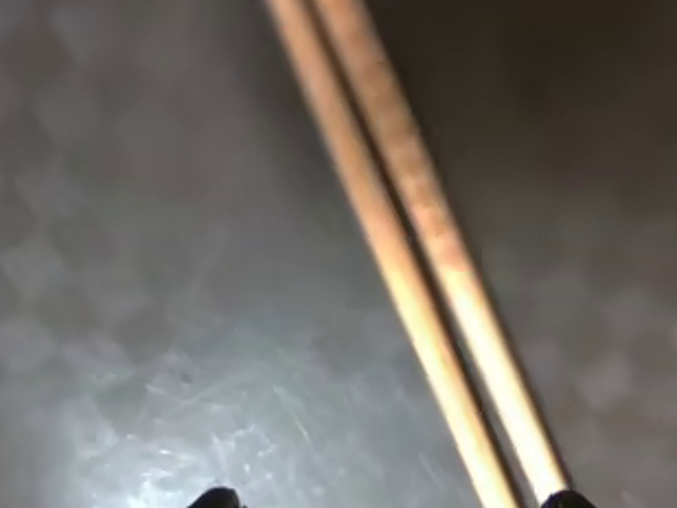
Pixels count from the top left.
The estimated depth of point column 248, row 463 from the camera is 16.8 centimetres.
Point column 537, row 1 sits 14.8 centimetres from the camera.
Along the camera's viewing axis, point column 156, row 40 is 15.0 centimetres out.
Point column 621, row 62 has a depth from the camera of 15.0 centimetres.
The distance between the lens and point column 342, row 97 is 15.2 centimetres.
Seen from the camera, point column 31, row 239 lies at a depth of 15.8 centimetres.
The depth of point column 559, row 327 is 16.1 centimetres.
